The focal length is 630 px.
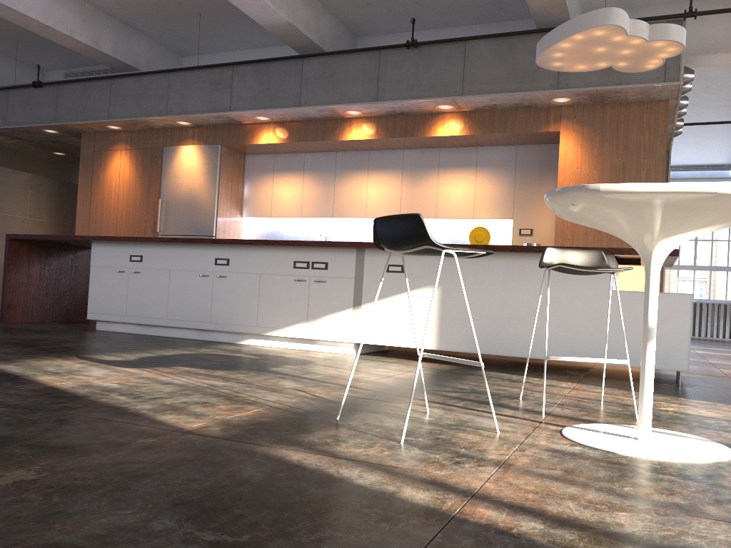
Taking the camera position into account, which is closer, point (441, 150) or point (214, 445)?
point (214, 445)

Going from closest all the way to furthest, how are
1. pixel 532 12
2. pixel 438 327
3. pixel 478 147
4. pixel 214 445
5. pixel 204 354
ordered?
1. pixel 214 445
2. pixel 204 354
3. pixel 438 327
4. pixel 532 12
5. pixel 478 147

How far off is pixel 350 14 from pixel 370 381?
5.61m

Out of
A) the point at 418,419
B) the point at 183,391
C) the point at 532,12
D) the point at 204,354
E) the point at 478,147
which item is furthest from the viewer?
the point at 478,147

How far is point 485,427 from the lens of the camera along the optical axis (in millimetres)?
2580

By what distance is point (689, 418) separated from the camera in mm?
3107

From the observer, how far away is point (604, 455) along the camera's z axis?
2.21m

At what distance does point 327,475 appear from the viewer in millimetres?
1769

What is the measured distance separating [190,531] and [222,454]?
25.0 inches

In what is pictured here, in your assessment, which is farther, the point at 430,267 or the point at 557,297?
the point at 430,267

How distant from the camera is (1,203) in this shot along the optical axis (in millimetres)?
9548

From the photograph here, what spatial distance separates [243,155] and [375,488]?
26.3 feet

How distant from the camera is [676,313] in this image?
4483 millimetres

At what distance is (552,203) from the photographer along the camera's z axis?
2421mm

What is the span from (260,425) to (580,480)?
45.9 inches

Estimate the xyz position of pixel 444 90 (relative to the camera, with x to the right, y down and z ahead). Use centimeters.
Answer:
(56, -215, 689)

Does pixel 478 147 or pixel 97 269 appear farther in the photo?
pixel 478 147

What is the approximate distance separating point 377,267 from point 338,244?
0.38m

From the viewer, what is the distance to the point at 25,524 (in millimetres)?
1292

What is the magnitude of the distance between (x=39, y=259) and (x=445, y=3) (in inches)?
217

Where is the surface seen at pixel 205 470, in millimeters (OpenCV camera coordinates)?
(-516, 506, 1750)

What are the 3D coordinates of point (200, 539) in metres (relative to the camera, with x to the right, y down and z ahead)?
(-0.39, 0.51, 1.27)

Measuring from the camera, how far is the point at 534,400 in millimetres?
3400
